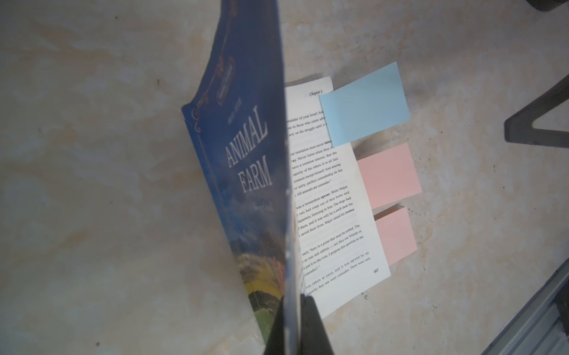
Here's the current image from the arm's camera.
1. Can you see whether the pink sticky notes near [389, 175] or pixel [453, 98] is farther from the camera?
Pixel [453, 98].
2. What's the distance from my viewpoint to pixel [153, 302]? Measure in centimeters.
15.4 centimeters.
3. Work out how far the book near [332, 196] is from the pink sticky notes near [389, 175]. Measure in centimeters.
6.7 centimeters.
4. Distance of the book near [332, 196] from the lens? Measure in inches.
8.0 inches.
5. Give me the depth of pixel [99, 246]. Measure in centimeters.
14.7 centimeters.
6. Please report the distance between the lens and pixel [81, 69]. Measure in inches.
6.0 inches.
